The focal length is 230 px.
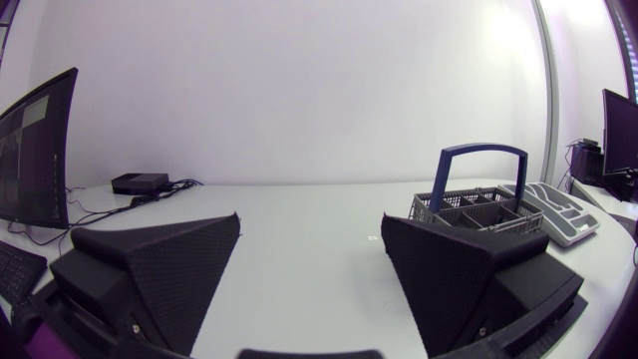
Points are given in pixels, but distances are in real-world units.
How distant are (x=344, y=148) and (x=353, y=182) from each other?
136 mm

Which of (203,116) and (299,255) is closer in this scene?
(299,255)

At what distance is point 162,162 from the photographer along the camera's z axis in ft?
2.58

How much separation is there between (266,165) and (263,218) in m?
0.29

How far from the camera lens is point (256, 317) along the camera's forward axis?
0.24 m

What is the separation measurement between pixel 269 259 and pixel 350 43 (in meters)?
0.72

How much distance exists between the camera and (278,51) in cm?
72.0

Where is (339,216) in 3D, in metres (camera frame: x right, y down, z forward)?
(0.075, 0.135, 0.552)

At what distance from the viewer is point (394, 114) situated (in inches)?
30.57

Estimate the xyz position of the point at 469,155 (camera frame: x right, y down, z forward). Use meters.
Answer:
(0.705, -0.034, 0.820)

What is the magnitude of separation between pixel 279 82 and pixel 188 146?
41.9 cm

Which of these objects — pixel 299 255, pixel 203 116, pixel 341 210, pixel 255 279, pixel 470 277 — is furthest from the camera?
pixel 203 116

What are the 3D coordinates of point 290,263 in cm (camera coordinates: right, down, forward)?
(-3.3, 17.6, 36.6)

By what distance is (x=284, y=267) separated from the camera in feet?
1.17

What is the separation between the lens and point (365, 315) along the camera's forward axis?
0.796ft

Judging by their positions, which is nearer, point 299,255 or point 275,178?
point 299,255

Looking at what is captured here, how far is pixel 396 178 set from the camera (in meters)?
0.83

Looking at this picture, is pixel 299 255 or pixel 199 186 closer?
pixel 299 255

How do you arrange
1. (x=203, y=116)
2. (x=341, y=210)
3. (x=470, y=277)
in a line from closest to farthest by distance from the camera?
(x=470, y=277) < (x=341, y=210) < (x=203, y=116)

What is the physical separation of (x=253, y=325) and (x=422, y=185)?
72.8 centimetres

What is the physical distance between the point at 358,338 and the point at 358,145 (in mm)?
662

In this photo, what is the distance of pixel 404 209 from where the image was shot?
56.4 centimetres

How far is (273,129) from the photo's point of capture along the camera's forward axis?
77.8cm
